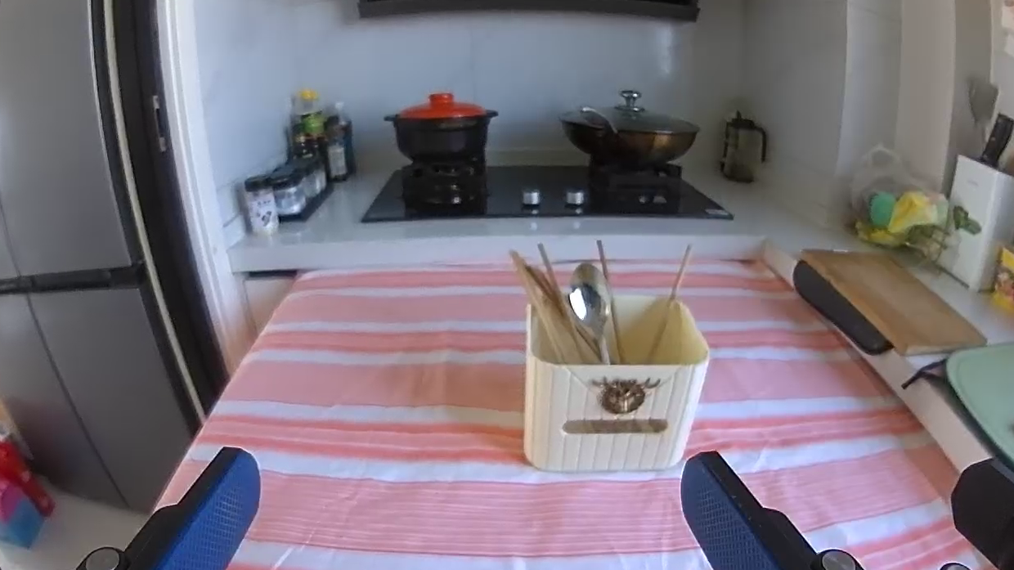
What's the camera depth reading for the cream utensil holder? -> approx. 0.413 meters
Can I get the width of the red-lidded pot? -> approx. 0.196 meters
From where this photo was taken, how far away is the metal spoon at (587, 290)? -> approx. 0.481 meters
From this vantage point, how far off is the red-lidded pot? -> approx. 0.989 meters
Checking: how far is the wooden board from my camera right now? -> approx. 0.560 meters
